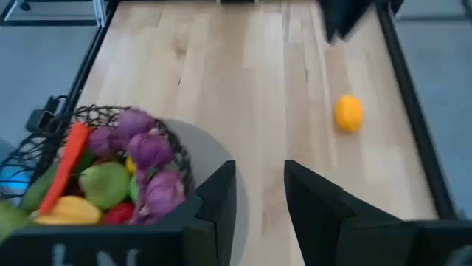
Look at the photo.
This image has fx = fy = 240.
In the photo, the yellow lemon near column 348, row 111 is found to the right of the gripper.
For the jaws to reach the green pear near column 104, row 179, they need to travel 21.2 centimetres left, 14.1 centimetres down and 21.9 centimetres forward.
The lateral move that lines the hand up with the orange carrot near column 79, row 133 is 26.2 centimetres left.
